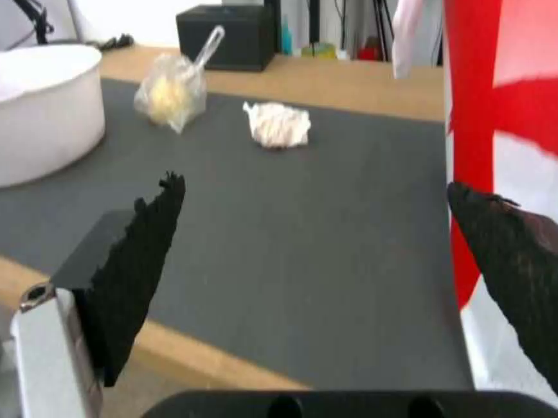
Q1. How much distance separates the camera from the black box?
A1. Its depth is about 72.4 cm.

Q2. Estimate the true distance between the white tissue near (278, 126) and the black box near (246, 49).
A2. It comes to 33.4 cm.

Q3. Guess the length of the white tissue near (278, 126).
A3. Best guess, 8.9 cm.

